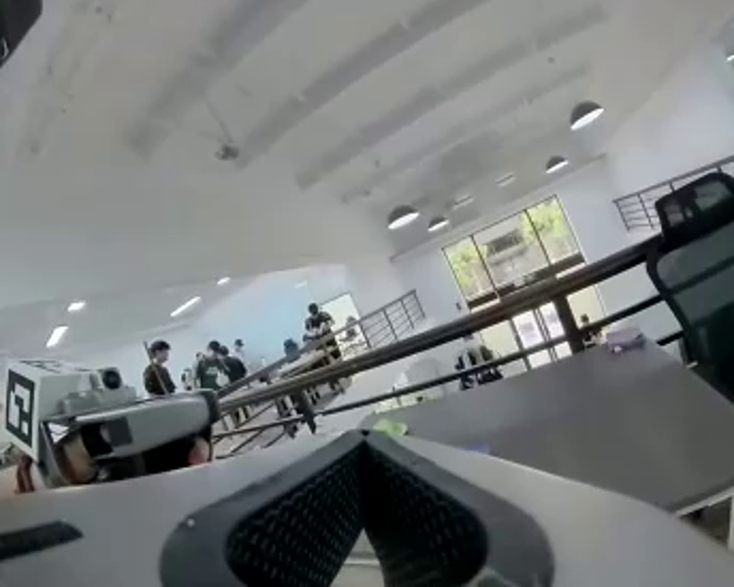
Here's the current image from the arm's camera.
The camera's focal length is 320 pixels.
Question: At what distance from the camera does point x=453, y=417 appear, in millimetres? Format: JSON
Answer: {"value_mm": 1114}

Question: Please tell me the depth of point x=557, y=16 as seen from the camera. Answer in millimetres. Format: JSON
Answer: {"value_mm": 3033}

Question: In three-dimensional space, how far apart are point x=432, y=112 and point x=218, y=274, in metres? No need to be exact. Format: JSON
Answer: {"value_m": 3.94}

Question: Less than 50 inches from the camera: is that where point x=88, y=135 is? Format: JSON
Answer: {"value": false}

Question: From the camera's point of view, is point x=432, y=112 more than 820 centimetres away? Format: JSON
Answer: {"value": false}

